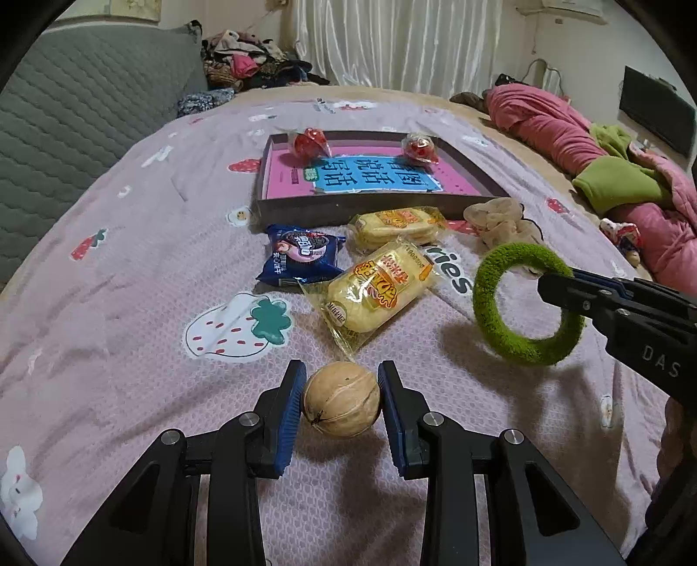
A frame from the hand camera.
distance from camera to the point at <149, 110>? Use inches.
approx. 23.4 inches

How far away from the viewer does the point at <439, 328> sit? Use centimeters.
approx. 17.6 centimeters

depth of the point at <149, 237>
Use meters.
approx. 0.227 meters

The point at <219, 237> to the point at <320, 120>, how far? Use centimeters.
approx. 42.8 centimeters

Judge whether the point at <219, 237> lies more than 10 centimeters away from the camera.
yes

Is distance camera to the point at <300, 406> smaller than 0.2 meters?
yes

